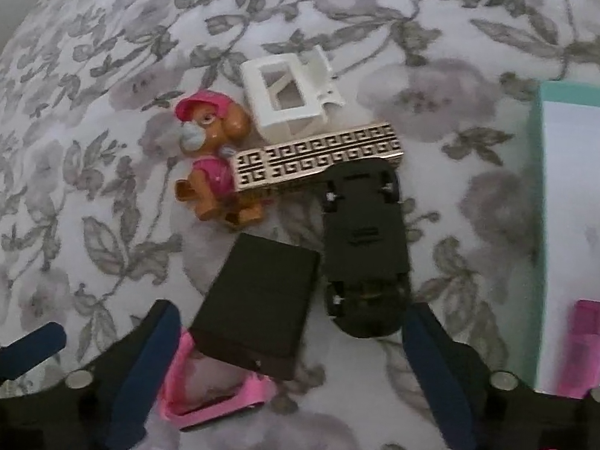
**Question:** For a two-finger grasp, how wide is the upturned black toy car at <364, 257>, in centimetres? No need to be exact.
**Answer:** 3 cm

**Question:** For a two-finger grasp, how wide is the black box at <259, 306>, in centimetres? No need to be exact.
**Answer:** 4 cm

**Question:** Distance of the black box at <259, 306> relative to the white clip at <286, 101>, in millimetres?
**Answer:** 106 mm

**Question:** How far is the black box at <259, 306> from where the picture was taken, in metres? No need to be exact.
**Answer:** 0.14 m

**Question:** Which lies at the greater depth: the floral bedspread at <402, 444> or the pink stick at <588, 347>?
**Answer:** the floral bedspread

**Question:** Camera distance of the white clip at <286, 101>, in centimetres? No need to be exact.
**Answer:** 19 cm

